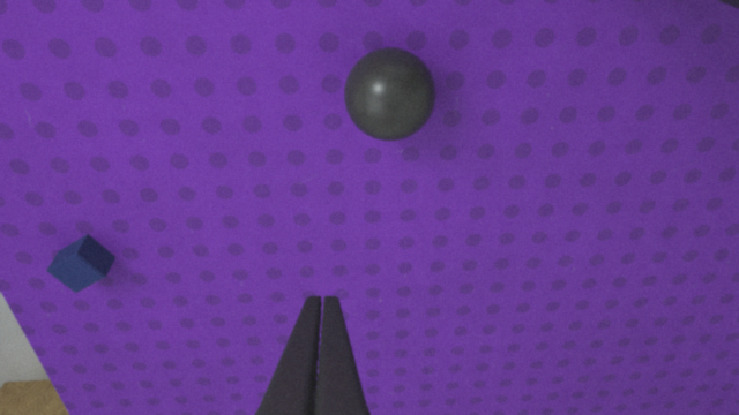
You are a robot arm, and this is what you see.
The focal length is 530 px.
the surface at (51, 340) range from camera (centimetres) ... 33.4
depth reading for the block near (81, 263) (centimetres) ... 27.7
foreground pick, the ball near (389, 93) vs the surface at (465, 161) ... ball near (389, 93)
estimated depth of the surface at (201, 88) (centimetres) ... 24.4
